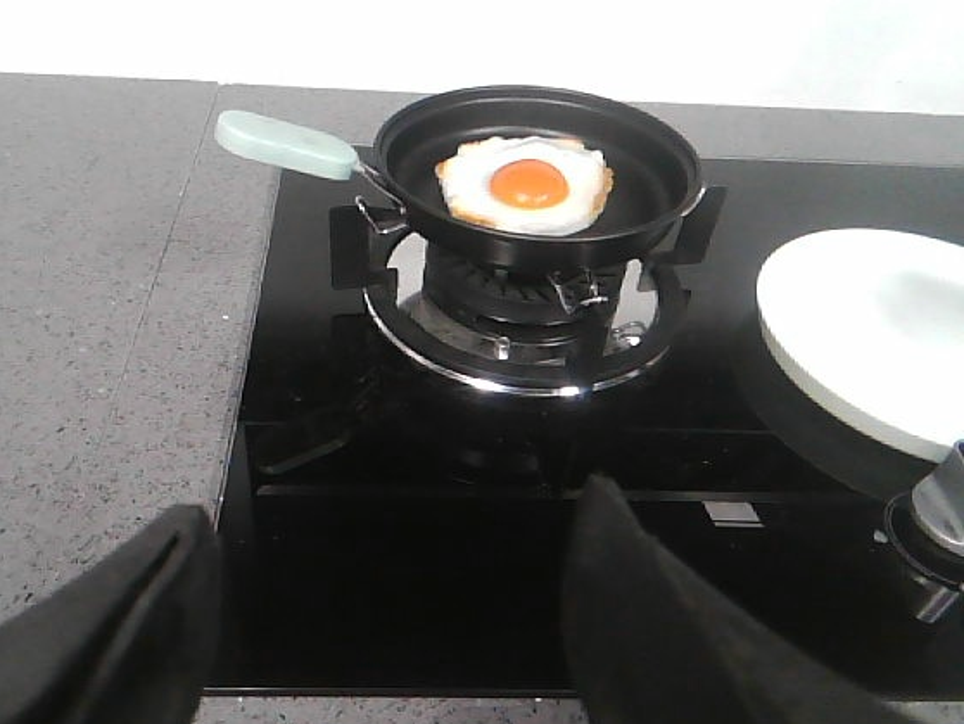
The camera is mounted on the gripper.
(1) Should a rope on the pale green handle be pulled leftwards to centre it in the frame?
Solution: no
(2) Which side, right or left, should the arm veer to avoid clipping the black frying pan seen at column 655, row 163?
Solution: left
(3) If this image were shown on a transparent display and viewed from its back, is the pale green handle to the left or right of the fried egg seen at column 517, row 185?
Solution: right
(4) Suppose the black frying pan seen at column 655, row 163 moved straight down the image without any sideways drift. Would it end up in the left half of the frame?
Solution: no
